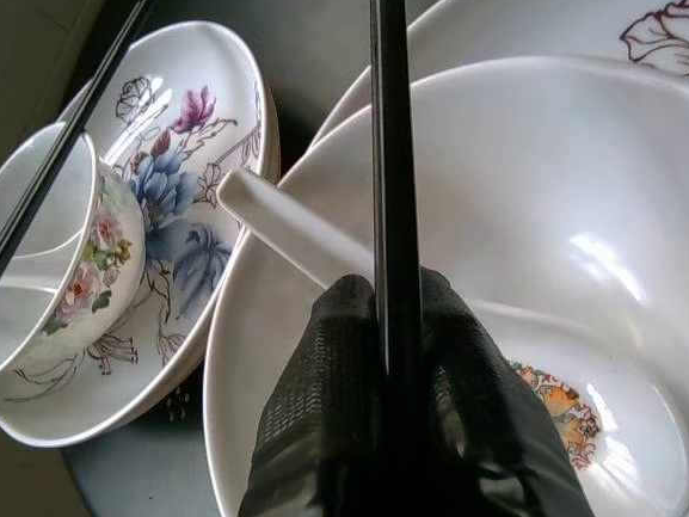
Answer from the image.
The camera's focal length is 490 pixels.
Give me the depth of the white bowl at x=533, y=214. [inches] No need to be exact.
6 inches from the camera.

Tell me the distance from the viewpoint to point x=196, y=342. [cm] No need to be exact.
About 18 centimeters from the camera.

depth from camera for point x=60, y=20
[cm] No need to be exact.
Point x=60, y=20 sits about 42 centimeters away.

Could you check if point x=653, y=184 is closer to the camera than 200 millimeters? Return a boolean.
true

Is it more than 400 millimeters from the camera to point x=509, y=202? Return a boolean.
false

